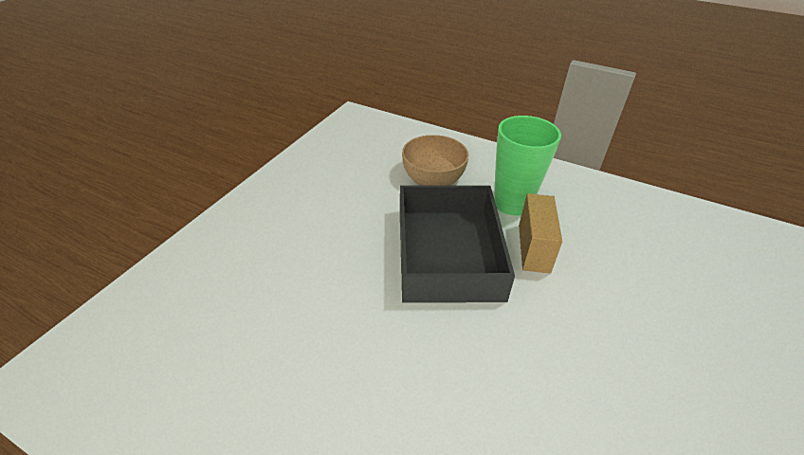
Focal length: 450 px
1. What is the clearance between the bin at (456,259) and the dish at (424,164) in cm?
3
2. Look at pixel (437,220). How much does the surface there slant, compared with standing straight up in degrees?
90
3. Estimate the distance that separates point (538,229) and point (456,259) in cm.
9
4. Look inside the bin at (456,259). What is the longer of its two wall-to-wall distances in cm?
13
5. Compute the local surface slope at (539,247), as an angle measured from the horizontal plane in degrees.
90
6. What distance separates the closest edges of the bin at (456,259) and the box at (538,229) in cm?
2
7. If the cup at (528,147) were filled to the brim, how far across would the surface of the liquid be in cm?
6
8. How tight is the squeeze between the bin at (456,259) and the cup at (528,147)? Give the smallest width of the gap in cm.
1
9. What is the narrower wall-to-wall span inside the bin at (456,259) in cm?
9
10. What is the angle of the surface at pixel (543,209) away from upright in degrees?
90
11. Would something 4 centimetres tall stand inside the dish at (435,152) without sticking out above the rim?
no
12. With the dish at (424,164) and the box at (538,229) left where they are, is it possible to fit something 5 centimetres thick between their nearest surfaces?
yes
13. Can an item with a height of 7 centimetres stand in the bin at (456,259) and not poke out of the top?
no
